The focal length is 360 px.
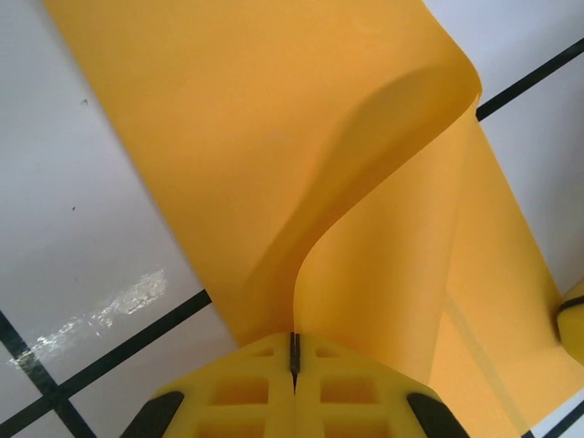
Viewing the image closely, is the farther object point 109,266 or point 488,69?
point 488,69

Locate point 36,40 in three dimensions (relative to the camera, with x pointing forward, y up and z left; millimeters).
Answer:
(87, 44, 62)

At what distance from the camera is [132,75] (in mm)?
92

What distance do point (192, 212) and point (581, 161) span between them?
12.7 centimetres

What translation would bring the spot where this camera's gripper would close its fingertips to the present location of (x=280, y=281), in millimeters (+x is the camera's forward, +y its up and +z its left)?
(4, 18, 4)

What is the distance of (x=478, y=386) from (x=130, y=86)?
13.3 centimetres

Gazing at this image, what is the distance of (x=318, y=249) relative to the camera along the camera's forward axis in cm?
9.9

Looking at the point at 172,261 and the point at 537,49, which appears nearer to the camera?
the point at 172,261

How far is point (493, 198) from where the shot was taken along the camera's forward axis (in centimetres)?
11.3

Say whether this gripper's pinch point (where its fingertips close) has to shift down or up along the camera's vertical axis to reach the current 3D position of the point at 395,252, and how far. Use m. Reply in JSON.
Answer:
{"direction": "up", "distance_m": 0.026}

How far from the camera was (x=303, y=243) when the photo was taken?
99 millimetres

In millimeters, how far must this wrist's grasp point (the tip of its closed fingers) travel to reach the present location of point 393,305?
30

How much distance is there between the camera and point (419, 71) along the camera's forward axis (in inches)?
4.20

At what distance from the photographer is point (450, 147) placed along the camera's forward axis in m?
0.105

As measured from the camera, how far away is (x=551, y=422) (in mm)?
116

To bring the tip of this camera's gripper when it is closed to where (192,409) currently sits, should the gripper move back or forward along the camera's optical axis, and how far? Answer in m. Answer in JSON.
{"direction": "back", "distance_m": 0.036}

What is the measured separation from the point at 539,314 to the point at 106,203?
0.440ft

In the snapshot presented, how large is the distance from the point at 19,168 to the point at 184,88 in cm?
4.4

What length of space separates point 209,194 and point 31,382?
63 millimetres

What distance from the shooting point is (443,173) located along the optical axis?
104 millimetres

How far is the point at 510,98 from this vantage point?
0.375 ft

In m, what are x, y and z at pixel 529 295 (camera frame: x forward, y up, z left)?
(0.115, -0.024, -0.077)

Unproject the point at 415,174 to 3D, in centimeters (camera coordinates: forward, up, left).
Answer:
(10.2, 1.3, -3.5)
